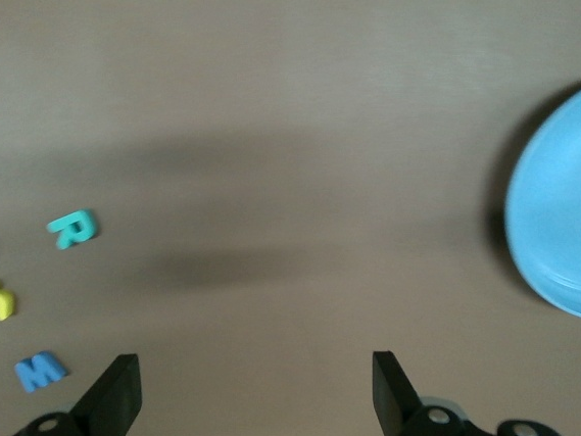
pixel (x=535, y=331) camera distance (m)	0.35
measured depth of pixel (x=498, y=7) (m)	0.29
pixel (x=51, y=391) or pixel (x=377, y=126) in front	pixel (x=377, y=126)
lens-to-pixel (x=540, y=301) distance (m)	0.34
